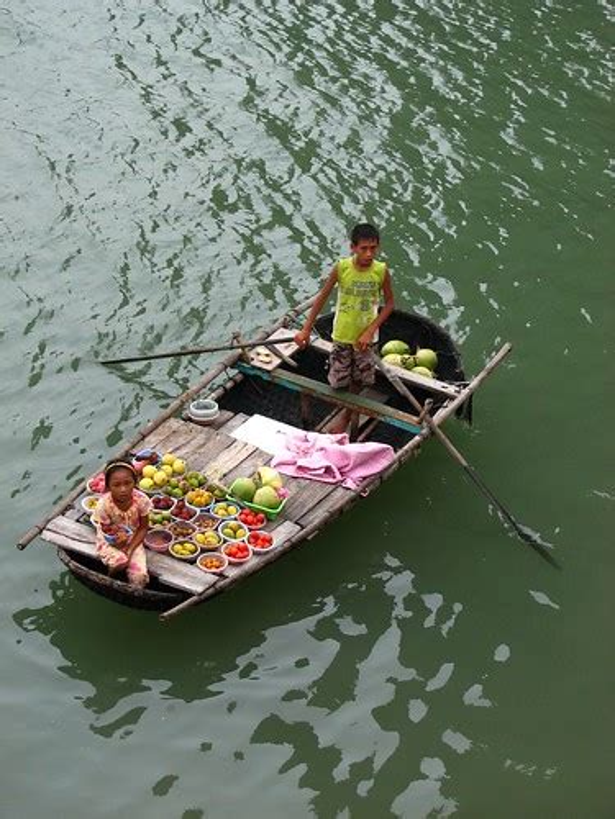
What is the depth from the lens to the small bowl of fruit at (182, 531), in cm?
931.2
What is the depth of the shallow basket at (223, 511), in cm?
954.3
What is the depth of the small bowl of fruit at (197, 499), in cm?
962.5
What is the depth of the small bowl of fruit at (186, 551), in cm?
907.0
